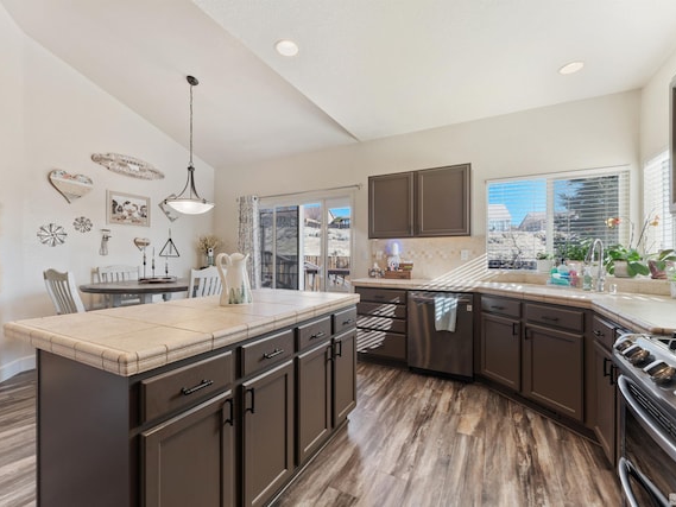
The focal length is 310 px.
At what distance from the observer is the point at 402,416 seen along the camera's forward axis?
92.5 inches

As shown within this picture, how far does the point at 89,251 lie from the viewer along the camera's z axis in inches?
150

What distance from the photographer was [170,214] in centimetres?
473

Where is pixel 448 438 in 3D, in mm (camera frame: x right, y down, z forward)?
(731, 1227, 2056)

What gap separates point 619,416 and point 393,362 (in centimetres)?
202

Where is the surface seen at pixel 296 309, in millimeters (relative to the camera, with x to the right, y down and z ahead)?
(-220, 296, 1642)

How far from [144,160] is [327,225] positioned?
2.72m

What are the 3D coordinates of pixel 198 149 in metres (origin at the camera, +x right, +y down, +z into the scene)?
(-2.21, -1.66, 4.94)

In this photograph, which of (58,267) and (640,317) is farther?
(58,267)

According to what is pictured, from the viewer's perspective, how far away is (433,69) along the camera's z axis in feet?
8.37

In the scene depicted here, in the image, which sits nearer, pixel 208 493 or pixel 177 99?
pixel 208 493

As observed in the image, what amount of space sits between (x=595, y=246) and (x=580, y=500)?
197cm

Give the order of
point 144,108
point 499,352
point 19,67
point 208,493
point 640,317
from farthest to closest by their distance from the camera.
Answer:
point 144,108 → point 19,67 → point 499,352 → point 640,317 → point 208,493

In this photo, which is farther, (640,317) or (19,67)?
(19,67)

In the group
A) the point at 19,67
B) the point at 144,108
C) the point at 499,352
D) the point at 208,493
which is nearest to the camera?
the point at 208,493

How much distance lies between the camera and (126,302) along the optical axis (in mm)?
3537

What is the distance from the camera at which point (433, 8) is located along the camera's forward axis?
194 centimetres

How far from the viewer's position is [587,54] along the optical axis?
2.34 m

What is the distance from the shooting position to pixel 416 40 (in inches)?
87.7

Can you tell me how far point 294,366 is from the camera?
62.9 inches

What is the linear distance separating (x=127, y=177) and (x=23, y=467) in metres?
3.46

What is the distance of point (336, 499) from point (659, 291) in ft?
8.85

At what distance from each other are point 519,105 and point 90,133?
16.0 feet
